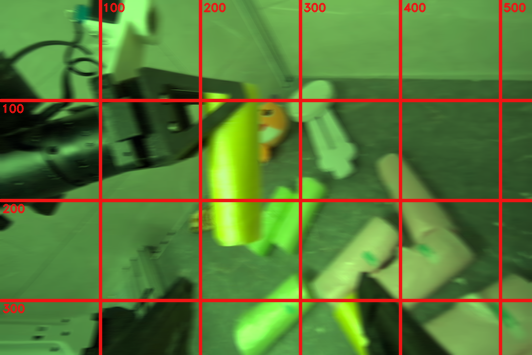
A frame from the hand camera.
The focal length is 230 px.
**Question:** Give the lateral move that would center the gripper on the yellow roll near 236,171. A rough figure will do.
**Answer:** left: 38 millimetres

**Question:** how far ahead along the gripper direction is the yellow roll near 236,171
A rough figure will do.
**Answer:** 103 millimetres

